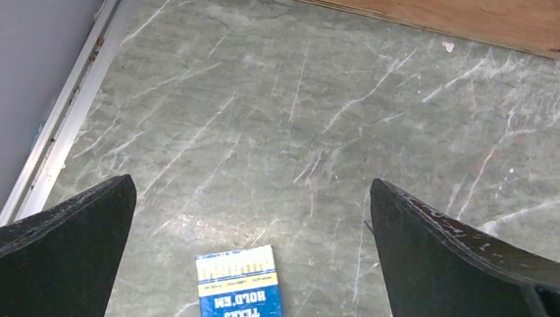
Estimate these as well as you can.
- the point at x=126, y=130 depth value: 402 mm
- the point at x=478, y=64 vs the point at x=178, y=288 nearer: the point at x=178, y=288
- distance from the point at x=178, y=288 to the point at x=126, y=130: 155 mm
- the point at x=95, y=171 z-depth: 392 mm
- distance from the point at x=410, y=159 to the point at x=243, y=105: 166 mm
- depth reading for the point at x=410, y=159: 400 mm
